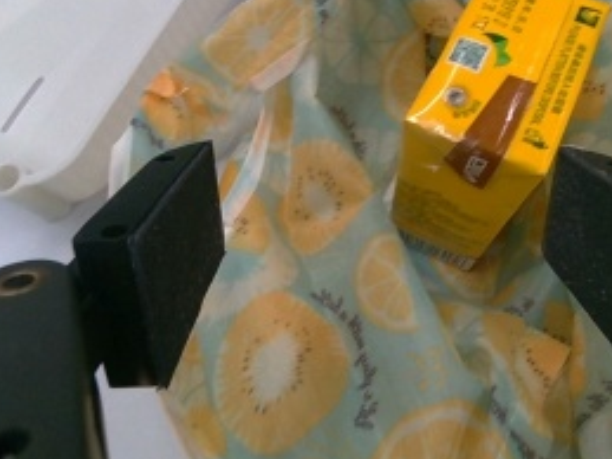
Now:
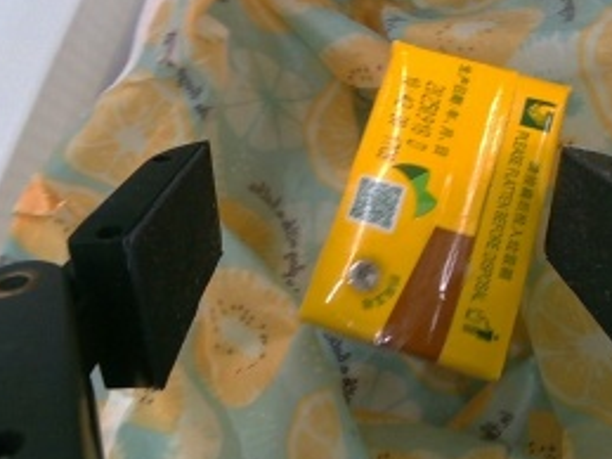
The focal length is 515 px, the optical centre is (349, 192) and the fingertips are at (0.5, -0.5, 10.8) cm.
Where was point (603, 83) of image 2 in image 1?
out of view
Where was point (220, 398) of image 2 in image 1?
[295, 249]
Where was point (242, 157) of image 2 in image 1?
[329, 83]
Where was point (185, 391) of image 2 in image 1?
[271, 234]
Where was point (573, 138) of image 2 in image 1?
[606, 81]
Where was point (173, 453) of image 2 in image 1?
[261, 267]
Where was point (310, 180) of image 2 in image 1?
[380, 113]
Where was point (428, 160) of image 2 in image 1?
[508, 33]
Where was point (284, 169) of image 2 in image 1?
[360, 100]
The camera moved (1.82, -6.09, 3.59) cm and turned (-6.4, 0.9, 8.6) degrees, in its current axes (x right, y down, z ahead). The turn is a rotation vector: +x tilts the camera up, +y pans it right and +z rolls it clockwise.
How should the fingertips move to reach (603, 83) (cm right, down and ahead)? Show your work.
In image 1: out of view, so can't triangulate
Depth by eye: about 14.4 cm
Right of the camera = (x - centre x) * depth / focal length = (603 - 349) * 14.4 / 515 = 7.1 cm
Down from the camera = (y - centre y) * depth / focal length = (83 - 192) * 14.4 / 515 = -3.0 cm
Offset = (right, down, depth) - fingertips = (7.1, -3.0, 14.4) - (0.5, -0.5, 10.8) = (6.6, -2.5, 3.6) cm
If I closed now, would that point be between the fingertips? no
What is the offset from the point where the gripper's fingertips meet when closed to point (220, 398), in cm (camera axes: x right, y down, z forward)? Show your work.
In image 1: (295, 249)
Lens distortion: small
Without the rotation = (295, 249) rotated by (6.4, -0.9, -8.6) degrees = (292, 199)
Disparity in y = 199 - 398 = -199 px
Pixels from centre = 199 - 192 = 7 px
Depth = (focal length * move down - pixels from centre * move ahead) / disparity = (515 * (-6.09) - 7 * 3.59) / (-199) = (-3136.35 - 25.13) / (-199) = -3161.48 / (-199) = 15.9 cm
Right of the camera = (x - centre x) * depth / focal length = (220 - 349) * 15.9 / 515 = -4.0 cm
Down from the camera = (y - centre y) * depth / focal length = (398 - 192) * 15.9 / 515 = 6.4 cm
Offset = (right, down, depth) - fingertips = (-4.0, 6.4, 15.9) - (0.5, -0.5, 10.8) = (-4.5, 6.9, 5.1) cm
If I closed now, would that point be between the fingertips? no
